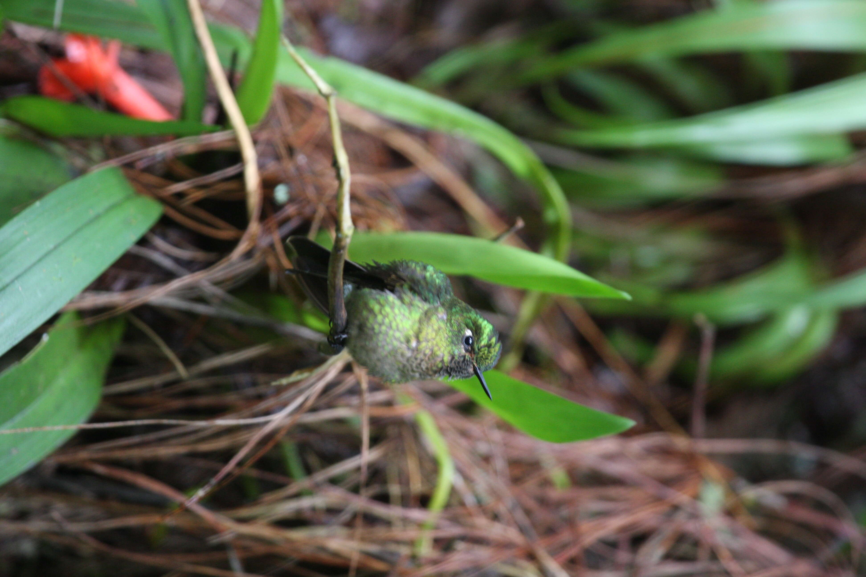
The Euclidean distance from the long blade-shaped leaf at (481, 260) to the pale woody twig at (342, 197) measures 8.3cm.
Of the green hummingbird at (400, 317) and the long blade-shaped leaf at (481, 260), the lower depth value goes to the green hummingbird.
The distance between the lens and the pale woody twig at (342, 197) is 18.0cm.
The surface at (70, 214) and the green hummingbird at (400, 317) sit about 14.8cm from each other.
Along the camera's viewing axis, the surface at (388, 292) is 19.6cm out.
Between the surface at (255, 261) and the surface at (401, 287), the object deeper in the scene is the surface at (255, 261).
